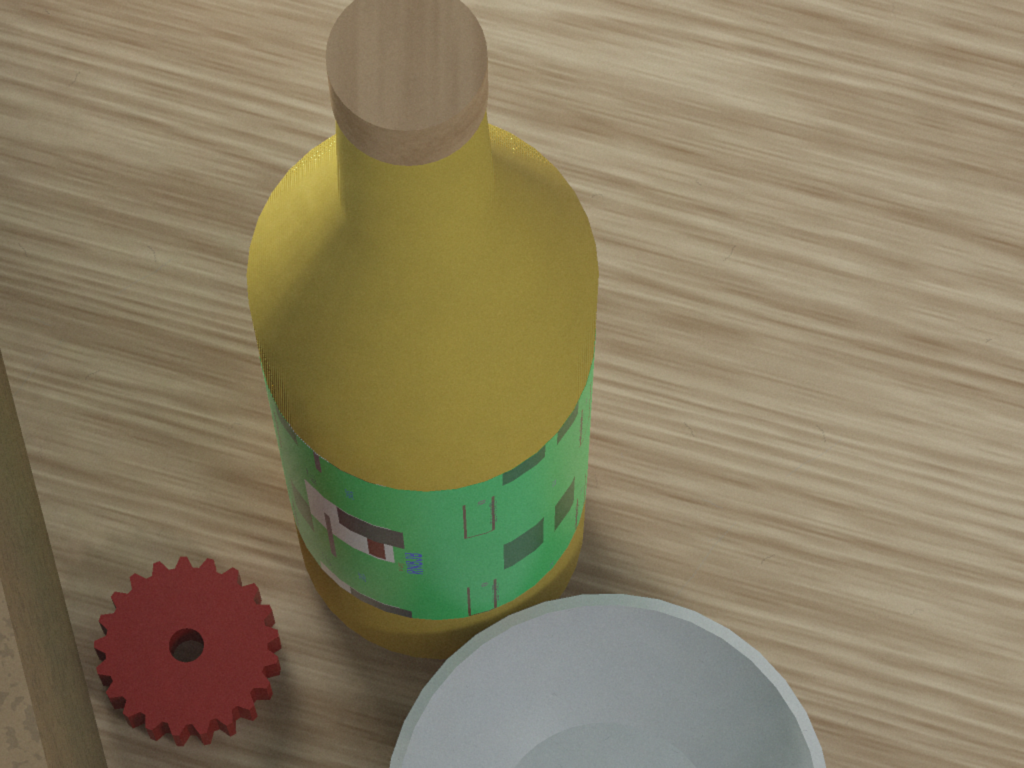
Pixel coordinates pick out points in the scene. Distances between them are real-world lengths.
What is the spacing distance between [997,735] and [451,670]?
0.478 feet

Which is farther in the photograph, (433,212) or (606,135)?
(606,135)

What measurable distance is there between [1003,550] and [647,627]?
103mm

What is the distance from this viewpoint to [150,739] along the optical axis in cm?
92.4

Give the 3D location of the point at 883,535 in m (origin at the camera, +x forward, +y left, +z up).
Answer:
(0.941, -0.098, -0.040)

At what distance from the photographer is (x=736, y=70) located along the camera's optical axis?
984mm

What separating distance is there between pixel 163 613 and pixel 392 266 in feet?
0.760

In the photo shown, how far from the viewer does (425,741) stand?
89.7 centimetres

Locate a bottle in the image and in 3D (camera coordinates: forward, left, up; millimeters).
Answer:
[426,340], at (731, 18, 9)

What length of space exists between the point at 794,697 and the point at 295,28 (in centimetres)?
24.1

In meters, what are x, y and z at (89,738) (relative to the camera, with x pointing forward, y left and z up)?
(0.873, 0.104, -0.087)

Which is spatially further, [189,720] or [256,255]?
[189,720]

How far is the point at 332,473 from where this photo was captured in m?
0.797

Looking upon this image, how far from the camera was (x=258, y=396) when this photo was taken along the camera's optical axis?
95.4 centimetres

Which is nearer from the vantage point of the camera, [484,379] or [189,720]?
[484,379]

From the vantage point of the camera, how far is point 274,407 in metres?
0.802

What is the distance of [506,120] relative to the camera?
979mm

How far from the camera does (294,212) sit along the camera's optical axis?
29.22 inches
